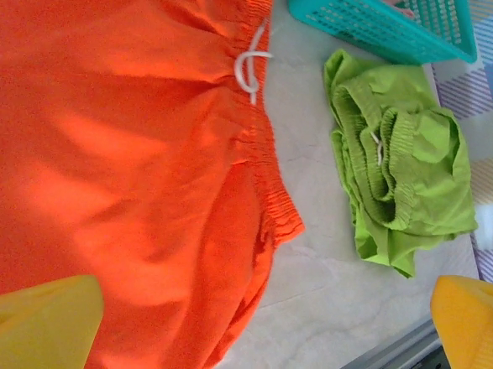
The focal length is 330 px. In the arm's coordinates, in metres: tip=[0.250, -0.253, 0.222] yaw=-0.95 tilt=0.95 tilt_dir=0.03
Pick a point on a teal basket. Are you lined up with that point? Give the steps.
Teal basket: pixel (323, 0)
Spot straight below the gripper: (108, 277)
Gap right in the image ~ 0.183 m
Gap up in the image ~ 0.303 m
Image right, in the arm's axes = (cos(yaw), sin(yaw)) = (cos(-0.95), sin(-0.95)) = (0.582, -0.813)
Image up, in the arm's axes = (-sin(yaw), cos(yaw)) = (0.813, 0.582)
Move = gap right * image right + gap up * image up = 0.183 * (0.582, -0.813) + 0.303 * (0.813, 0.582) = (0.353, 0.028) m
Goal = tip + move = (0.250, -0.253) + (0.353, 0.028) = (0.603, -0.225) m
Length of the move = sqrt(0.353**2 + 0.028**2) = 0.354 m
Lined up (within 0.02 m)? 0.354 >= 0.02, so no
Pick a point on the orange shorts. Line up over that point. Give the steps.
Orange shorts: pixel (140, 180)
Spot straight below the gripper: (108, 277)
Gap right in the image ~ 0.012 m
Gap up in the image ~ 0.070 m
Image right, in the arm's axes = (cos(yaw), sin(yaw)) = (cos(-0.95), sin(-0.95)) = (0.582, -0.813)
Image up, in the arm's axes = (-sin(yaw), cos(yaw)) = (0.813, 0.582)
Move = gap right * image right + gap up * image up = 0.012 * (0.582, -0.813) + 0.070 * (0.813, 0.582) = (0.064, 0.031) m
Goal = tip + move = (0.250, -0.253) + (0.064, 0.031) = (0.314, -0.222) m
Length of the move = sqrt(0.064**2 + 0.031**2) = 0.071 m
Already lined up (within 0.02 m)? 0.071 >= 0.02, so no
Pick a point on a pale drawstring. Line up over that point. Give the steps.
Pale drawstring: pixel (250, 87)
Spot straight below the gripper: (108, 277)
Gap right in the image ~ 0.111 m
Gap up in the image ~ 0.183 m
Image right, in the arm's axes = (cos(yaw), sin(yaw)) = (cos(-0.95), sin(-0.95)) = (0.582, -0.813)
Image up, in the arm's axes = (-sin(yaw), cos(yaw)) = (0.813, 0.582)
Move = gap right * image right + gap up * image up = 0.111 * (0.582, -0.813) + 0.183 * (0.813, 0.582) = (0.213, 0.016) m
Goal = tip + move = (0.250, -0.253) + (0.213, 0.016) = (0.463, -0.237) m
Length of the move = sqrt(0.213**2 + 0.016**2) = 0.214 m
Already lined up (within 0.02 m)? 0.214 >= 0.02, so no
